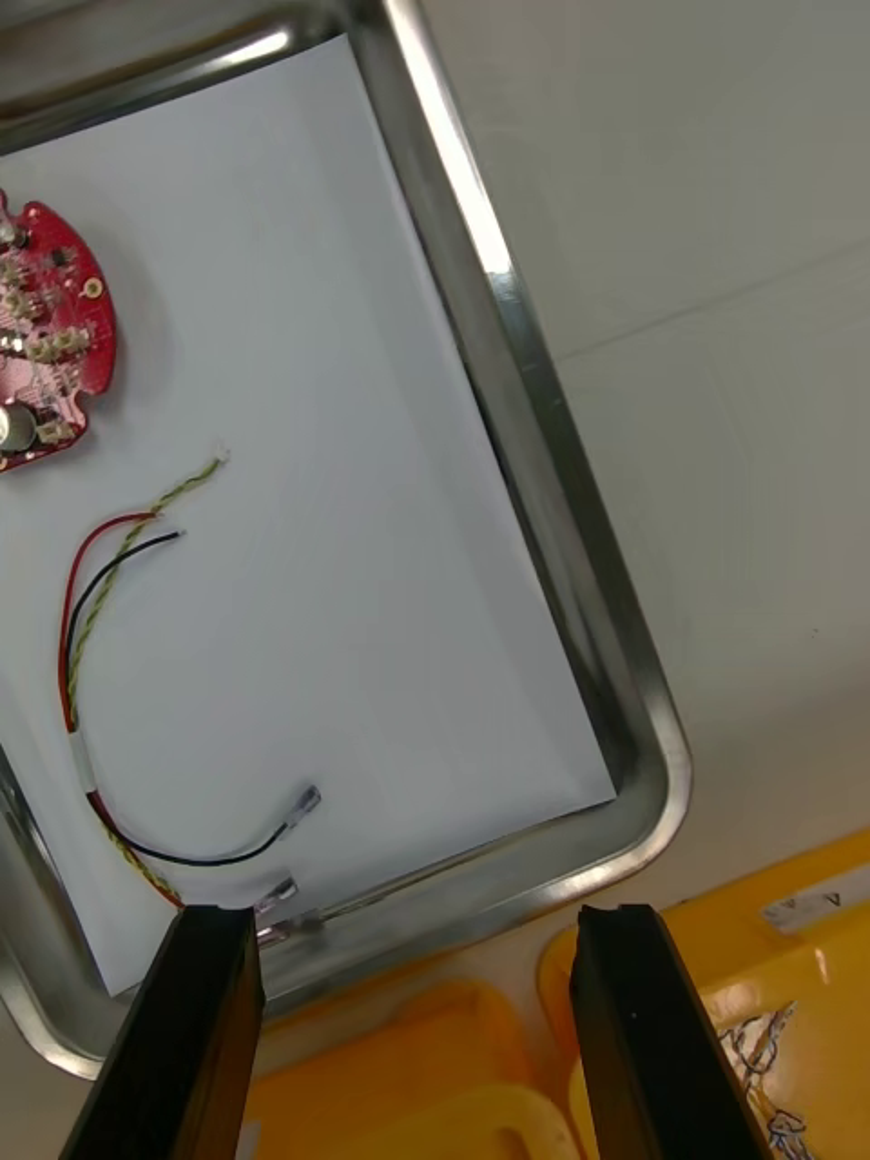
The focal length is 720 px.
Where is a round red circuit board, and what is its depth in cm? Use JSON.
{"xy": [48, 345], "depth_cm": 23.5}
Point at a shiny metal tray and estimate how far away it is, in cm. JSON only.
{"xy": [544, 526], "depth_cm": 26.4}
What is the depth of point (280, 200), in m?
0.254
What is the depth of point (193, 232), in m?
0.252
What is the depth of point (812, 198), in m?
0.273
